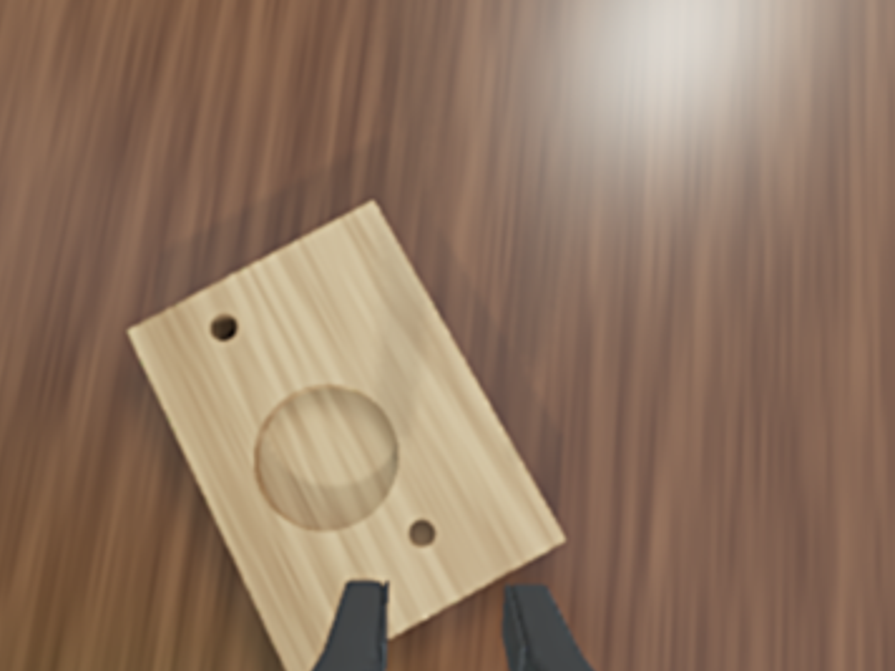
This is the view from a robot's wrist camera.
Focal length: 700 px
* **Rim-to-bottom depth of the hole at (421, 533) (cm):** 0.5
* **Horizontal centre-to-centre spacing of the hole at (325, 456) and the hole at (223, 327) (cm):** 4.1
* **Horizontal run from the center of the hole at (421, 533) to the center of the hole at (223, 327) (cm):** 7.0
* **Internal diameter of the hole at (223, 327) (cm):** 0.7
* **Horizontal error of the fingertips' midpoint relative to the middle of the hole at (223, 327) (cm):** 8.3
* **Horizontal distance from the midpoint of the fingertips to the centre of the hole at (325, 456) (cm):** 4.2
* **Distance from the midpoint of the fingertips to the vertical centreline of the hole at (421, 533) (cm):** 1.4
